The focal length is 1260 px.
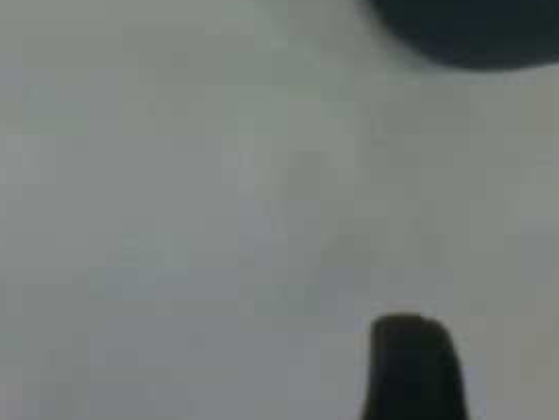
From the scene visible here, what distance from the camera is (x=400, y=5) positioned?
18.12 inches

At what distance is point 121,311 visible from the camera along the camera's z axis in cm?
39.5

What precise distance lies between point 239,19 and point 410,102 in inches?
3.50

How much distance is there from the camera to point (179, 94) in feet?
1.333

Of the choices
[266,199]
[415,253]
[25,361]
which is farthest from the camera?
[415,253]

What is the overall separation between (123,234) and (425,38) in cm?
14.4

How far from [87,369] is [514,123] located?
0.221 m

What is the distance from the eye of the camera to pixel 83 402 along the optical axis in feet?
1.270

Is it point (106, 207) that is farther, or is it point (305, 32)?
point (305, 32)

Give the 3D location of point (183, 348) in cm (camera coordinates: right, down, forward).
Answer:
(-3.1, 4.4, 41.2)

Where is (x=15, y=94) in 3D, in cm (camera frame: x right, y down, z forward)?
(-7.7, -3.4, 36.7)

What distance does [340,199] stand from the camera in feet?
1.499

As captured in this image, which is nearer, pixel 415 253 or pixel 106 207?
pixel 106 207

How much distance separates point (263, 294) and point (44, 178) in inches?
3.75

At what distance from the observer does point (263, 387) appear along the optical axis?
0.435 m

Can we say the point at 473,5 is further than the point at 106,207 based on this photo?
Yes

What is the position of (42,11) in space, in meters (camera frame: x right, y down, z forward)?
(-0.070, -0.059, 0.372)

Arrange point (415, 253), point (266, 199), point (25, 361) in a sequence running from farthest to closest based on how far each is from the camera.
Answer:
point (415, 253) → point (266, 199) → point (25, 361)

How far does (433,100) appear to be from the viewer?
0.489 metres

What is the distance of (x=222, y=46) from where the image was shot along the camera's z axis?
1.370 feet

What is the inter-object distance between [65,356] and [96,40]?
0.315 ft

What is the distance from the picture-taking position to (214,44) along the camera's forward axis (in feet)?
1.363

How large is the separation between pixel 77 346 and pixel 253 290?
0.071 m
